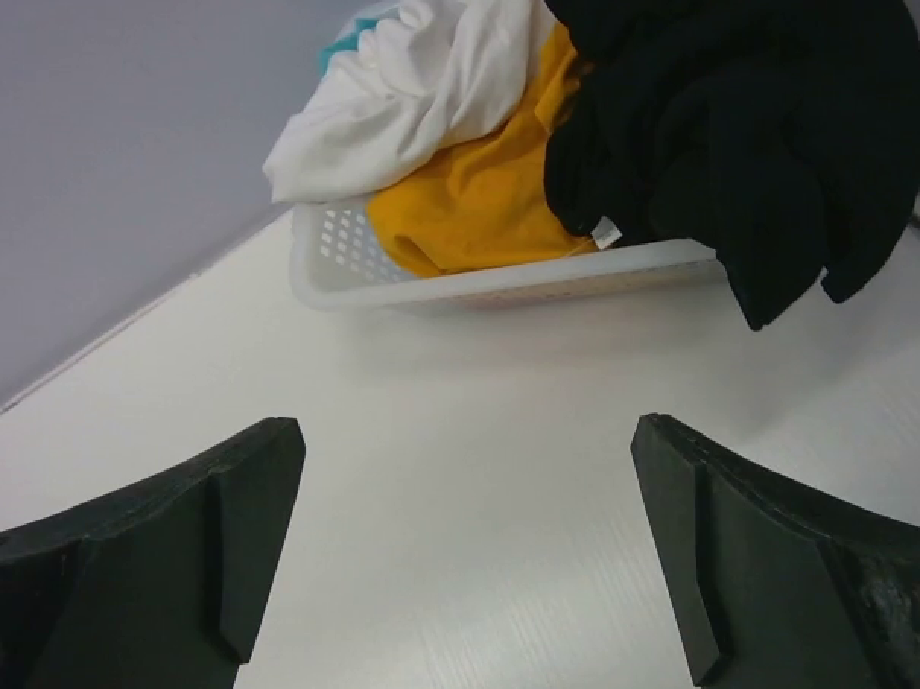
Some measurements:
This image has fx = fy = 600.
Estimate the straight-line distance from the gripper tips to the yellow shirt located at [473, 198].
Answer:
23.9 centimetres
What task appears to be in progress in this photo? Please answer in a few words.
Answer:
Handling clothes in a basket
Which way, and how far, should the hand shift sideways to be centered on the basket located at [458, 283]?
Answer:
left by 1.1 centimetres
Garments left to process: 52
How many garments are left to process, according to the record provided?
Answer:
There are 52 garments left to process.
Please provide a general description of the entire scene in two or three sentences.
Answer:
A white plastic basket with perforated sides rests on a pale surface and holds several pieces of fabric in white, mustard yellow, black and a little teal. The black piece hangs over the edge of the basket. Two dark gripper fingers extend into view from the lower corners.
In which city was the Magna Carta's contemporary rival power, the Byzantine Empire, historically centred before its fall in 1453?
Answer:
The Byzantine Empire was centred in Constantinople.
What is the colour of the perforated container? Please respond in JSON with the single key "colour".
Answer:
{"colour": "white"}
